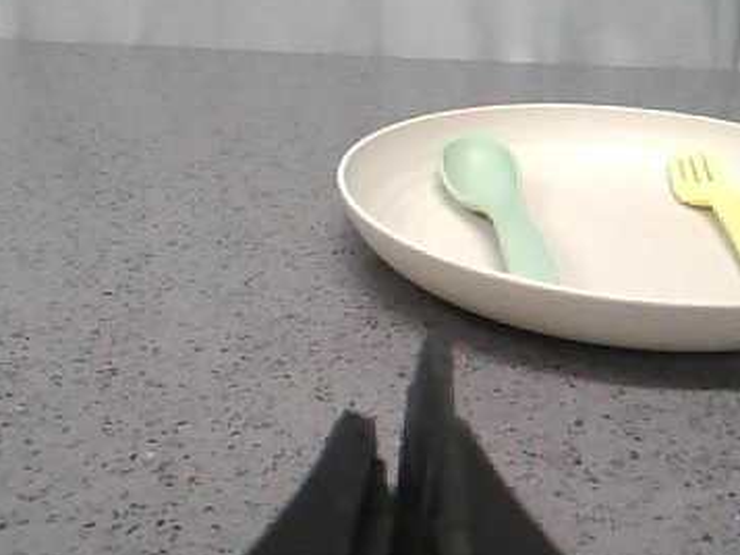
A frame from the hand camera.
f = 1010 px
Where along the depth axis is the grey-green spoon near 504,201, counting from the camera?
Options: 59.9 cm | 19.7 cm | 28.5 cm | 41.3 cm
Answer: 41.3 cm
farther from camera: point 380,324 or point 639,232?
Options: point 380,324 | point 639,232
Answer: point 639,232
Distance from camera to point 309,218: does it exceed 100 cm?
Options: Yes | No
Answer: No
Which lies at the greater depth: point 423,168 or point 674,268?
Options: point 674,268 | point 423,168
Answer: point 423,168
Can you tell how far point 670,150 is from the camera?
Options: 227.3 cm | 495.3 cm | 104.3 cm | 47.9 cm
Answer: 47.9 cm
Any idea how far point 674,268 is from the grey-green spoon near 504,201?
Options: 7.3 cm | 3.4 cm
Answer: 7.3 cm
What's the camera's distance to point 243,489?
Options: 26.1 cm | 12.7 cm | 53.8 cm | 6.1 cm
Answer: 26.1 cm
